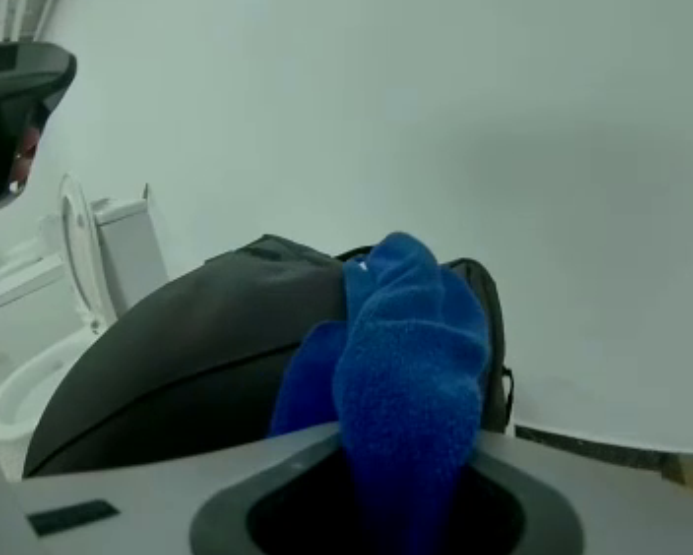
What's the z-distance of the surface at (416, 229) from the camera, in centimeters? 58.9
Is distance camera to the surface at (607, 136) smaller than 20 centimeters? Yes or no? No
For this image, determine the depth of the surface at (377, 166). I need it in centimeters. 58.7
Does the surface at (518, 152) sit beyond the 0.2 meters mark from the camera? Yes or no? Yes
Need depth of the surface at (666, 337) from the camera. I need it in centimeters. 36.2
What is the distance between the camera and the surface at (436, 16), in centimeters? 41.0
